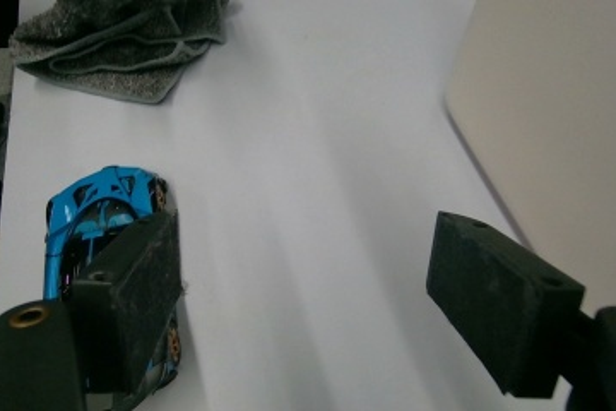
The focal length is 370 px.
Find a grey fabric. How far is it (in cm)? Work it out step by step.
Position in the image: (113, 48)
Opposite edges: (11, 52), (204, 52)
Size in pixels = 204 - 11 = 193 px
Real size ~ 15.3 cm
Distance from the camera = focal length * real size / size in pixels = 370 * 15.3 / 193 = 29.3 cm
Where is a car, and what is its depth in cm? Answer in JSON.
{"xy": [115, 196], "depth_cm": 22.3}
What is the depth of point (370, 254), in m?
0.217
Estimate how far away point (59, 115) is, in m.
0.295
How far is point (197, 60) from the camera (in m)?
0.318
